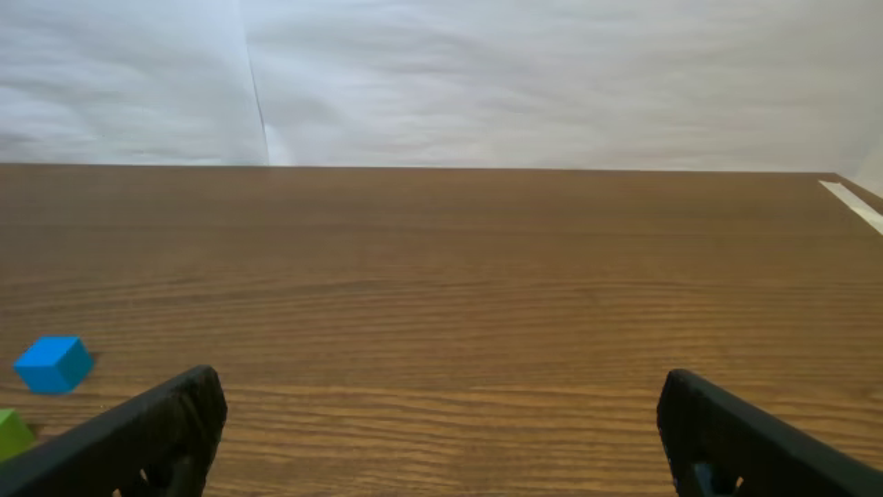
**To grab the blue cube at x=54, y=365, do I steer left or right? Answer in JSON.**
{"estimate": "left"}

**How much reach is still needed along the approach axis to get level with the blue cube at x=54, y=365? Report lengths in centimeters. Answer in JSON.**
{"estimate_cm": 14.6}

